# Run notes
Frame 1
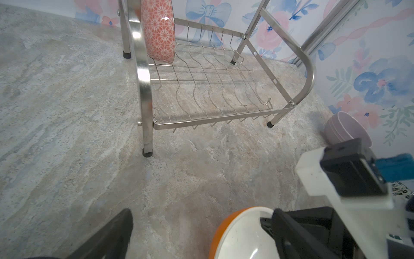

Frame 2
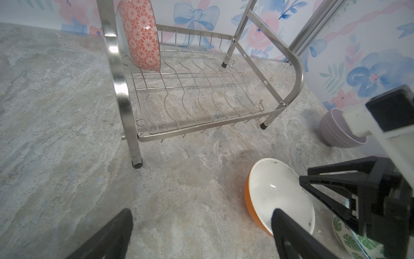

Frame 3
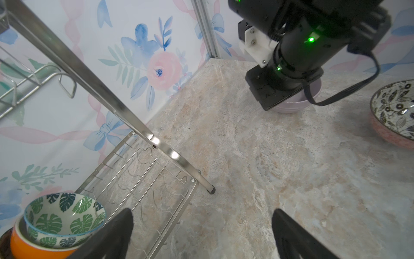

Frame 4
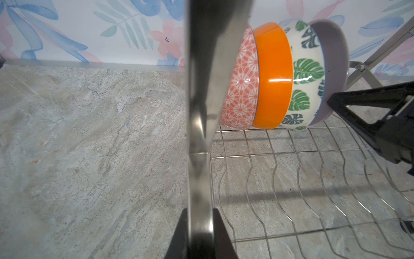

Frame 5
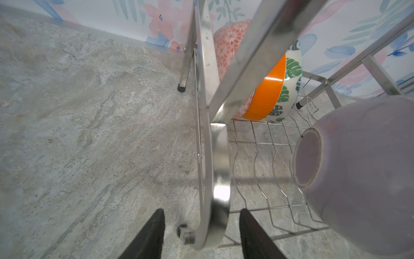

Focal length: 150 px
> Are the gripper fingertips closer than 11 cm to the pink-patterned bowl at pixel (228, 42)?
no
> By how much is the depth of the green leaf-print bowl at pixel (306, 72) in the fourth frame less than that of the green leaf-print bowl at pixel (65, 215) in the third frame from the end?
17.5 cm
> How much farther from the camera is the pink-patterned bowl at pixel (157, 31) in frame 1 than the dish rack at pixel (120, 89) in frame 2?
8.3 cm
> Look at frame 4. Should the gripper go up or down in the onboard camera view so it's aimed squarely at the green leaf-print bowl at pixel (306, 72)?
up
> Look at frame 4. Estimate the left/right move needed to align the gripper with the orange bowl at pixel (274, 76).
right: 6.7 cm
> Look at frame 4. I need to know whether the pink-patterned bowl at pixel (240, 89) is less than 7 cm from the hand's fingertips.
no
